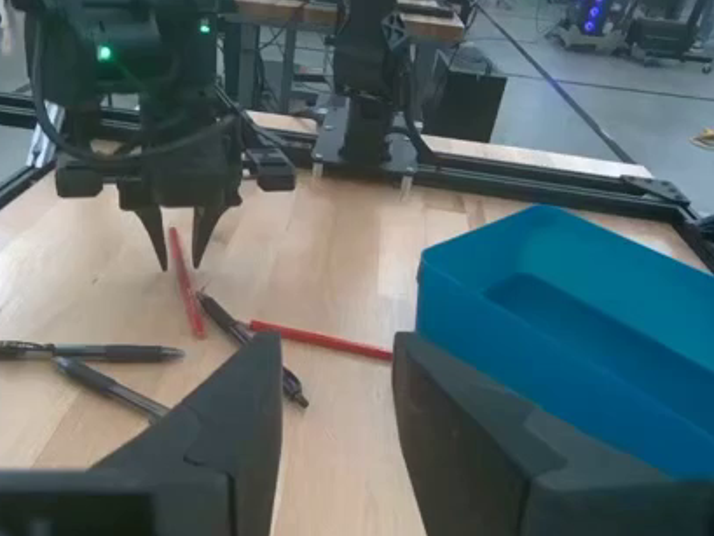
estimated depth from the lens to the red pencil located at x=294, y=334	43 cm
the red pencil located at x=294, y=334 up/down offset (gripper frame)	Down 14 cm
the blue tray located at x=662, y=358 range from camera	45 cm
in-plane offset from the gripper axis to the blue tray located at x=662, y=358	Right 29 cm, down 16 cm
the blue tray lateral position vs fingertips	Right 29 cm
